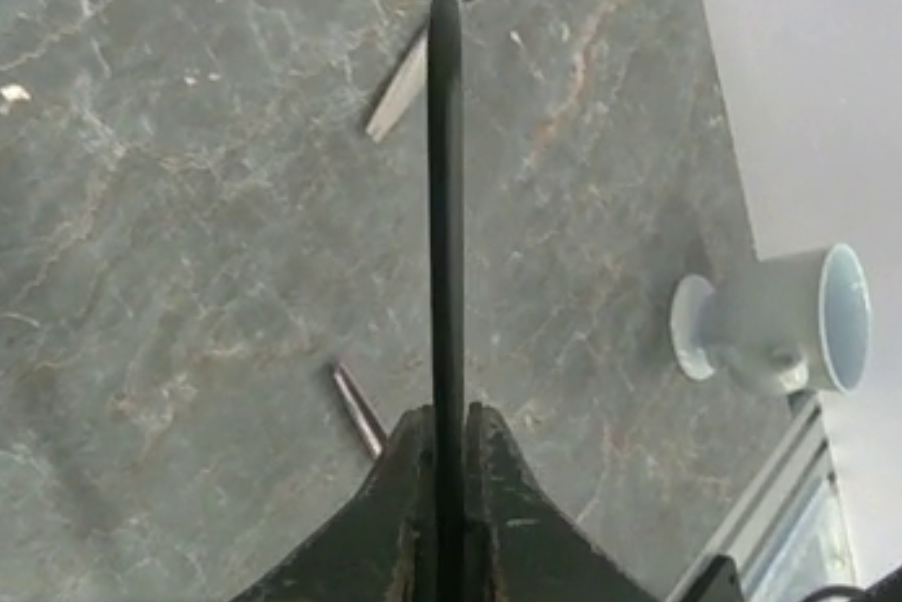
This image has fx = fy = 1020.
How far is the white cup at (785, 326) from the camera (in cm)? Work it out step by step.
True size: about 11.5 cm
Edges: (671, 343), (871, 314)
Size in pixels = sqrt((871 - 671)^2 + (343 - 314)^2) = 202 px
Distance = focal length * true size / size in pixels = 1020 * 11.5 / 202 = 58.1 cm
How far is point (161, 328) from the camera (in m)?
0.33
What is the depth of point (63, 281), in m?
0.30
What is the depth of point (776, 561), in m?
0.71
